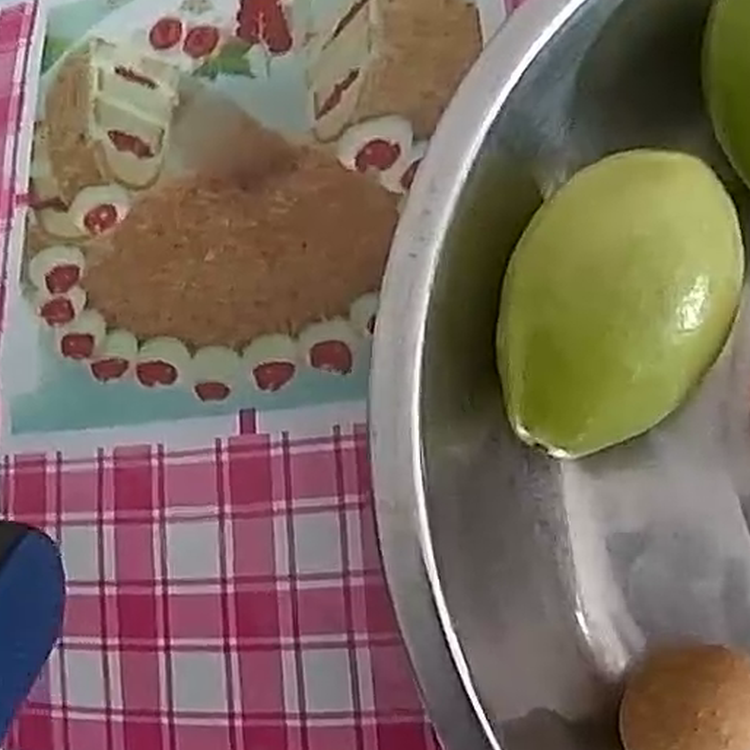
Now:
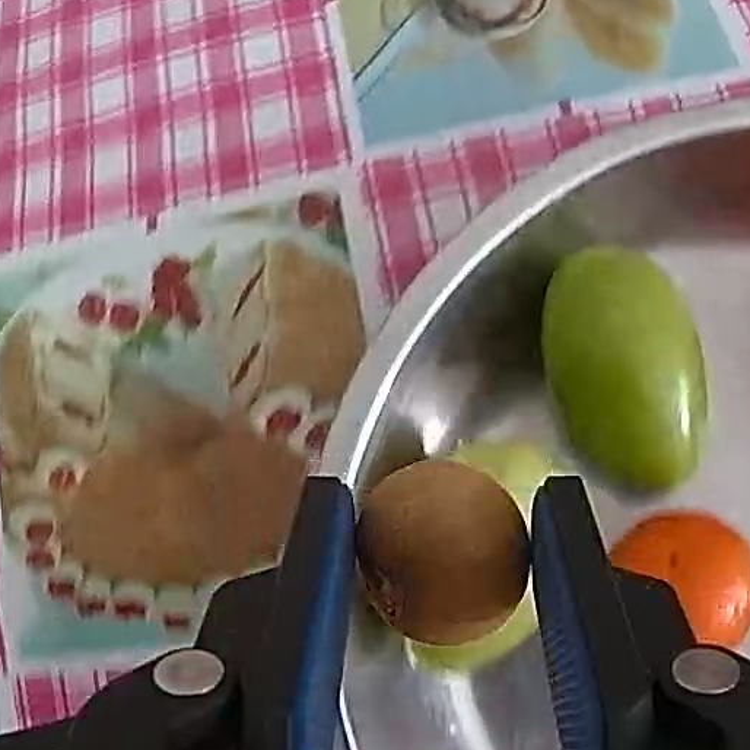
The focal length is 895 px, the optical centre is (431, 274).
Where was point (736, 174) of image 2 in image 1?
out of view
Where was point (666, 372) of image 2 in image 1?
out of view
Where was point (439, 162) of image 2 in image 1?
out of view
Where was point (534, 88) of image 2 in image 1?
out of view
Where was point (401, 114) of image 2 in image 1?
out of view
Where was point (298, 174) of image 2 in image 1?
out of view
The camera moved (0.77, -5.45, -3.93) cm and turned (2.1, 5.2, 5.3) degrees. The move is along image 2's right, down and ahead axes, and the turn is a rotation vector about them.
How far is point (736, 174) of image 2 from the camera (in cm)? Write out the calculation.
Match in image 1: out of view, so can't triangulate
Depth by eye ≈ 21.4 cm
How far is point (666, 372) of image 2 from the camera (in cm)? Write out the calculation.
Match in image 1: out of view, so can't triangulate
Depth by eye ≈ 18.9 cm
